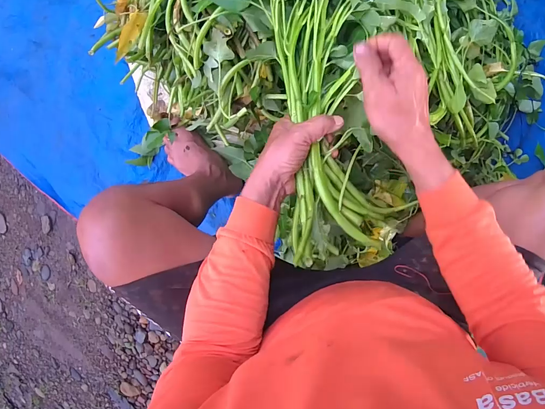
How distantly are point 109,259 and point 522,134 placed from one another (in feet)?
3.24

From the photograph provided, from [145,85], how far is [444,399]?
2.725 ft

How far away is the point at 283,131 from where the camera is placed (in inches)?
17.04

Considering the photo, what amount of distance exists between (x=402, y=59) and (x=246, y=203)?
0.830ft

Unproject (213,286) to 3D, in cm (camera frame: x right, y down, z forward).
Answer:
(-7.3, 9.7, 38.3)

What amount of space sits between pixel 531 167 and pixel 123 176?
3.677ft

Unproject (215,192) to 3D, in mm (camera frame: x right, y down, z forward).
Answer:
(-119, -24, 680)

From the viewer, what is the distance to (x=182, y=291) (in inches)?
15.62

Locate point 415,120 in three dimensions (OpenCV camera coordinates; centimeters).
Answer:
(14.8, -8.9, 31.6)

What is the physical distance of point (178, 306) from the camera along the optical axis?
1.288 feet

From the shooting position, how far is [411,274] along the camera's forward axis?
45.7cm

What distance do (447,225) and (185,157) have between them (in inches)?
23.67

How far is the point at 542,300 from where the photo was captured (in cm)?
26.3

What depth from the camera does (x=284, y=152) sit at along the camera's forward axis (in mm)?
421

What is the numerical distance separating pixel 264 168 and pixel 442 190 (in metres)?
0.22

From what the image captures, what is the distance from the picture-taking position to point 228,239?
40.4 cm

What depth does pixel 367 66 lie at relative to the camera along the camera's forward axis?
0.33m

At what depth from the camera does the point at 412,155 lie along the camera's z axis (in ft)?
1.10
